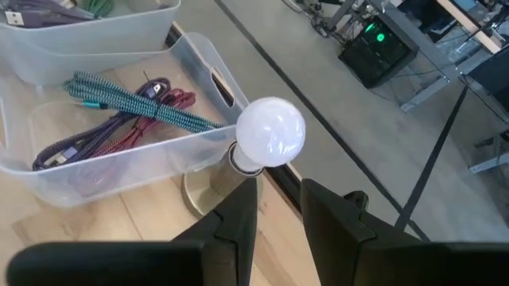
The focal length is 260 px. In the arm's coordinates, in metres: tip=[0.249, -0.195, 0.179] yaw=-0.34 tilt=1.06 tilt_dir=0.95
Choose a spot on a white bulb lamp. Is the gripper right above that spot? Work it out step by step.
White bulb lamp: pixel (271, 124)
Going straight down, the gripper lands at: (178, 268)
Error right in the picture ≈ 0.026 m
Error up in the picture ≈ 0.082 m
Picture right, in the arm's axes = (cos(yaw), sin(yaw)) = (cos(-0.34), sin(-0.34)) = (0.943, -0.333)
Picture up, in the arm's axes = (-sin(yaw), cos(yaw)) = (0.333, 0.943)
Move = error right × picture right + error up × picture up = 0.026 × (0.943, -0.333) + 0.082 × (0.333, 0.943) = (0.052, 0.069) m
New position = tip + move = (0.249, -0.195) + (0.052, 0.069) = (0.301, -0.126) m
Distance to move = √(0.052² + 0.069²) = 0.086 m
Lined up (within 0.02 m)? 0.086 ≥ 0.02, so no
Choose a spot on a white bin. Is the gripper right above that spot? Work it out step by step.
White bin: pixel (43, 118)
Going straight down, the gripper lands at: (178, 268)
Error right in the picture ≈ -0.161 m
Error up in the picture ≈ 0.125 m
Picture right, in the arm's axes = (cos(yaw), sin(yaw)) = (cos(-0.34), sin(-0.34)) = (0.943, -0.333)
Picture up, in the arm's axes = (-sin(yaw), cos(yaw)) = (0.333, 0.943)
Move = error right × picture right + error up × picture up = -0.161 × (0.943, -0.333) + 0.125 × (0.333, 0.943) = (-0.110, 0.171) m
New position = tip + move = (0.249, -0.195) + (-0.110, 0.171) = (0.139, -0.024) m
Distance to move = √((-0.110)² + 0.171²) = 0.203 m
Lined up (within 0.02 m)? 0.203 ≥ 0.02, so no
